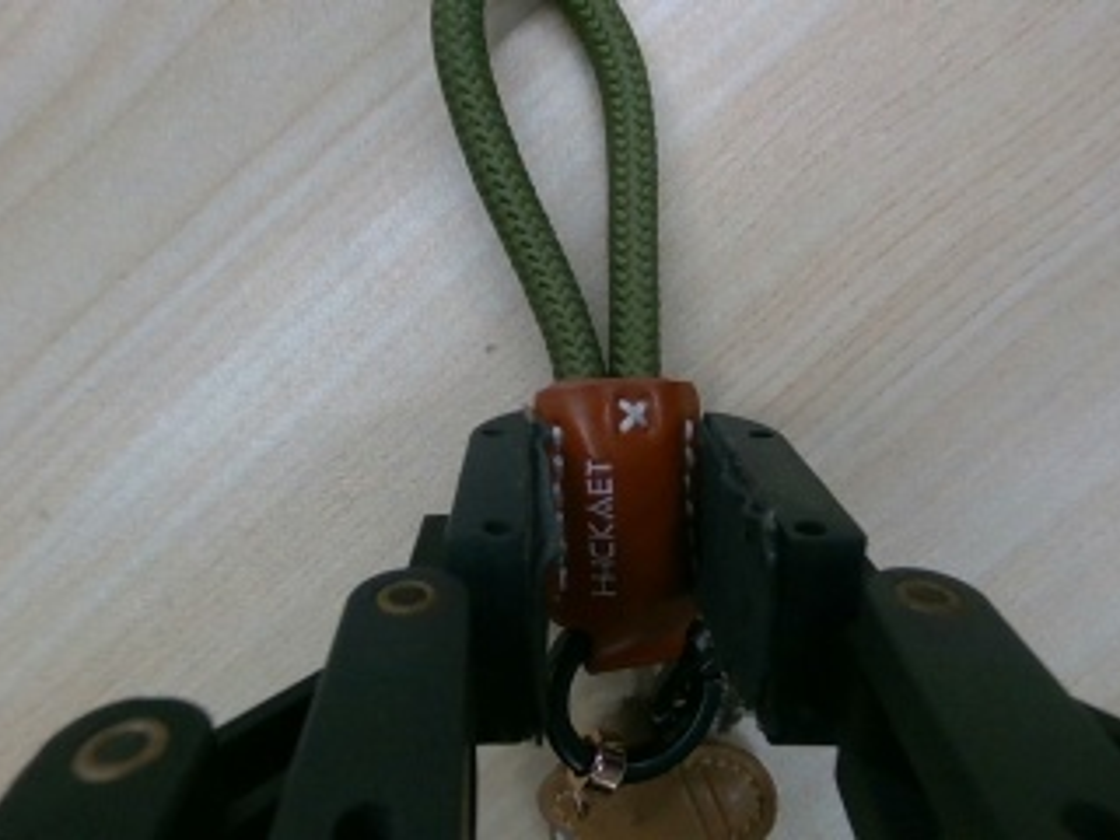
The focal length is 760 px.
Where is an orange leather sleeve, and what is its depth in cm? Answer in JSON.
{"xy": [614, 509], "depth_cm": 9.0}
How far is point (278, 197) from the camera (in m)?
0.119
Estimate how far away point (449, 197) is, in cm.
11.8
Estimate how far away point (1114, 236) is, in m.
0.114
